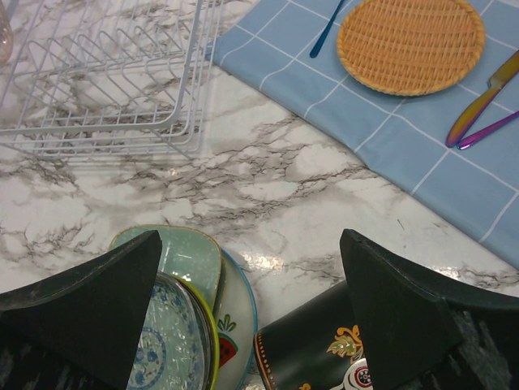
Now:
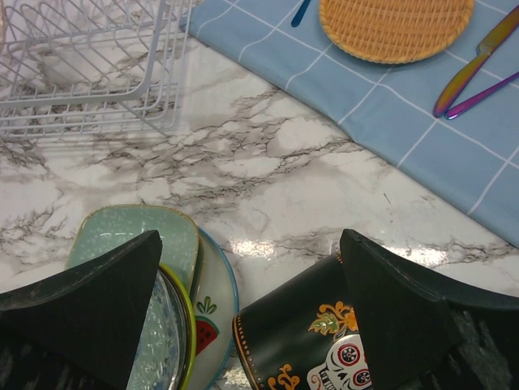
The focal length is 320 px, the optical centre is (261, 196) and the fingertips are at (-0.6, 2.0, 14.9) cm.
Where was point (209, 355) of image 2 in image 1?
[229, 371]
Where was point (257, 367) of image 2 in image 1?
[278, 385]
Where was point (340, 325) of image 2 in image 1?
[357, 348]
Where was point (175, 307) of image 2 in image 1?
[199, 325]
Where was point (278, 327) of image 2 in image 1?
[297, 348]
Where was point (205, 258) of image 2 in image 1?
[226, 278]
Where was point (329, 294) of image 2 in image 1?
[345, 317]
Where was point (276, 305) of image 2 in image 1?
[295, 327]
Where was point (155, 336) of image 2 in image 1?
[180, 352]
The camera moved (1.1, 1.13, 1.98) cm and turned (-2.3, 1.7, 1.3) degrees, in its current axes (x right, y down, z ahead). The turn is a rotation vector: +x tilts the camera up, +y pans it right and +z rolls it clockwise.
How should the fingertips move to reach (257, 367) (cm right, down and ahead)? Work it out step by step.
Same point in image 1: (278, 385)
Lens distortion: small
Without the rotation = (278, 385) rotated by (2.3, -1.7, -1.3) degrees = (272, 368)
Shift in x = 272 - 257 = 15 px
Pixels from centre = 272 - 261 = 11 px
Depth = (focal length · move right - pixels from centre · move ahead) / shift = (320 · 1.1 - 11 · 1.98) / 15 = (352 - 21.78) / 15 = 330.22 / 15 = 22.0 cm
Right of the camera = (x - centre x) · depth / focal length = (257 - 261) · 22.0 / 320 = -0.3 cm
Down from the camera = (y - centre y) · depth / focal length = (367 - 196) · 22.0 / 320 = 11.8 cm
Offset = (right, down, depth) - fingertips = (-0.3, 11.8, 22.0) - (-0.6, 2.0, 14.9) = (0.3, 9.8, 7.1) cm
Between the fingers? no
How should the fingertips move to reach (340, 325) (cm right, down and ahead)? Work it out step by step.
Same point in image 1: (357, 348)
Lens distortion: small
Without the rotation = (357, 348) rotated by (2.3, -1.7, -1.3) degrees = (348, 329)
Shift in x = 348 - 340 = 8 px, too small to triangulate
Depth ≈ 22.0 cm
Right of the camera = (x - centre x) · depth / focal length = (340 - 261) · 22.0 / 320 = 5.4 cm
Down from the camera = (y - centre y) · depth / focal length = (325 - 196) · 22.0 / 320 = 8.9 cm
Offset = (right, down, depth) - fingertips = (5.4, 8.9, 22.0) - (-0.6, 2.0, 14.9) = (6.0, 6.9, 7.1) cm
Between the fingers? no
